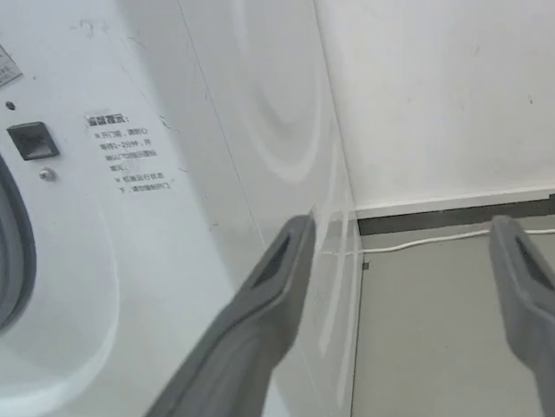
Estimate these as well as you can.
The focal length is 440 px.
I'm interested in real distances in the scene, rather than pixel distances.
Pixel column 483, row 322 lies at a distance from pixel column 138, row 181 of about twenty-three inches.
The vector from pixel column 299, row 80 to pixel column 456, row 287 has a length of eighteen inches.
The 3D distance between pixel column 237, row 263 and pixel column 96, row 13 comes to six inches.
The depth of pixel column 483, row 322 is twenty-five inches.
Measured from the camera, pixel column 96, row 13 is nine inches away.
The image puts pixel column 299, row 80 at a depth of twenty-one inches.
Between pixel column 237, row 263 and pixel column 456, row 287, the one lying at greater depth is pixel column 456, row 287.
